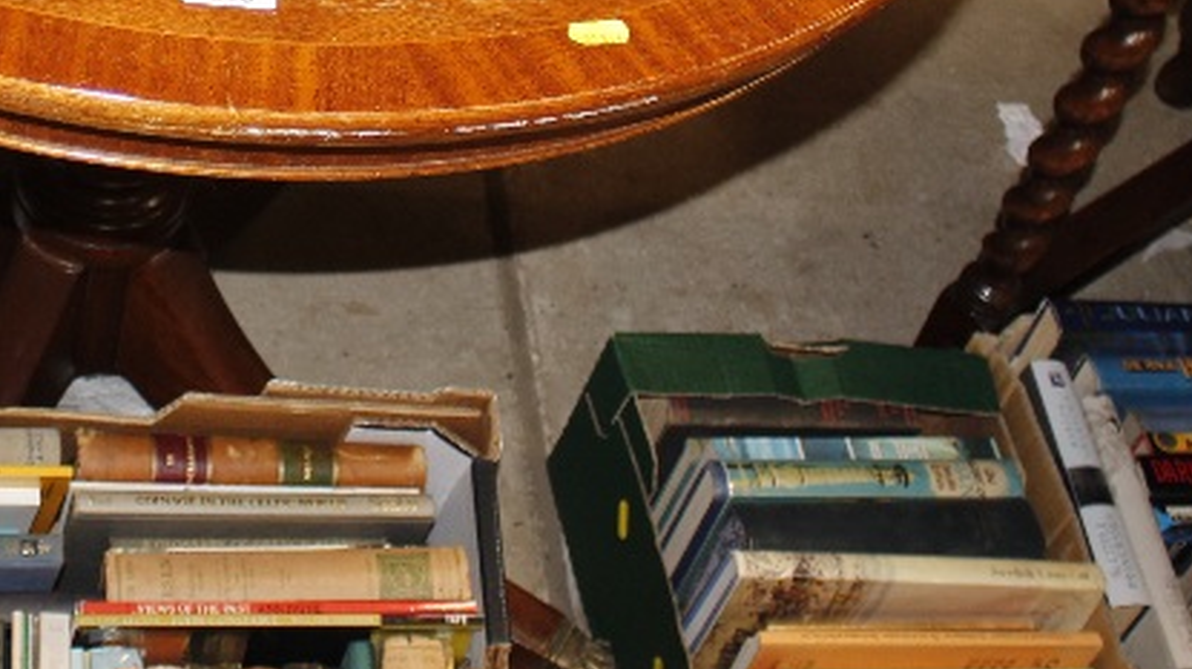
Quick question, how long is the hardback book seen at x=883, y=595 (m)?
0.25
